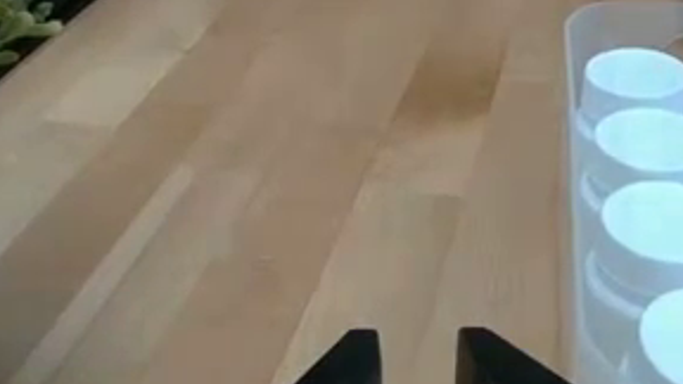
closest to cam between pixel (x=318, y=86) and pixel (x=46, y=212)? Pixel (x=46, y=212).
closest to cam between pixel (x=321, y=124) and pixel (x=24, y=240)? Pixel (x=24, y=240).
closest to cam between pixel (x=276, y=126) and pixel (x=39, y=288)? Pixel (x=39, y=288).
What's the as-the-crow-flies distance from pixel (x=276, y=126) to pixel (x=318, y=86)? Roughly 0.045 m.
what is distance between pixel (x=321, y=124) and pixel (x=46, y=212) Roughly 0.143 m.
Estimate the distance from the camera to pixel (x=639, y=152). Roughly 0.242 m.
Give an estimate of the distance between pixel (x=24, y=240) and pixel (x=639, y=152). Roughly 0.257 m.
